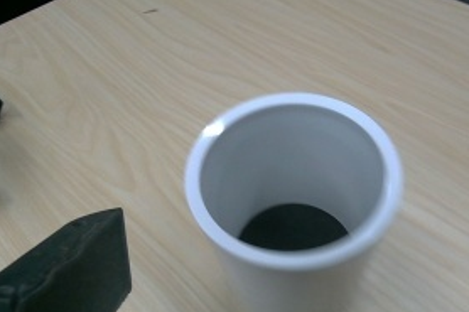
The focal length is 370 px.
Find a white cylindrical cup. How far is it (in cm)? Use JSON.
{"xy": [294, 149], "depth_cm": 19.1}
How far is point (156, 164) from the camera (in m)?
0.28
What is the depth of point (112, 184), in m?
0.27
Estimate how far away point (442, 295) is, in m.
0.21
